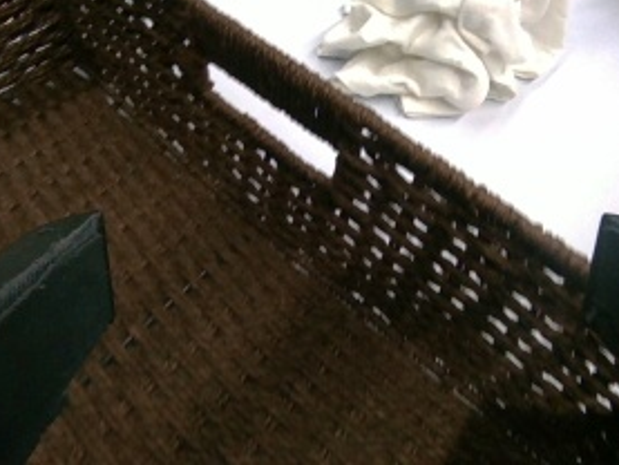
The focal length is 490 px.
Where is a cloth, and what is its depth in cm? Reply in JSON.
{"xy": [456, 19], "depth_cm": 29.3}
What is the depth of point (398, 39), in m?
0.315
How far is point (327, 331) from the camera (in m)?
0.237
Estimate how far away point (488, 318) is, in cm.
18.2
